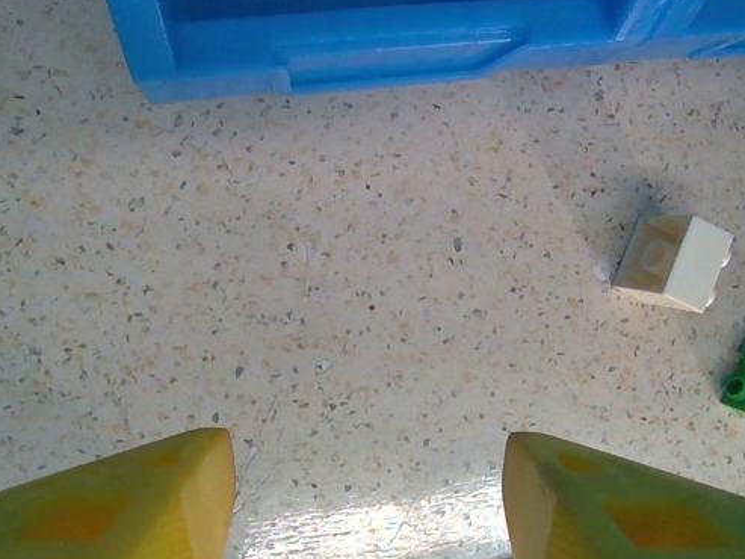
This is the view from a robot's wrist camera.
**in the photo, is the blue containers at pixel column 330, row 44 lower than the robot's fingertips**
no

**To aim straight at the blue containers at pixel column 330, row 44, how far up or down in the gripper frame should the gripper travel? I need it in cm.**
up by 4.9

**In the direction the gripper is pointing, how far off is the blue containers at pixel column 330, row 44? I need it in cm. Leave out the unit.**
10.5

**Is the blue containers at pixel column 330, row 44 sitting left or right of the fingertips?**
left

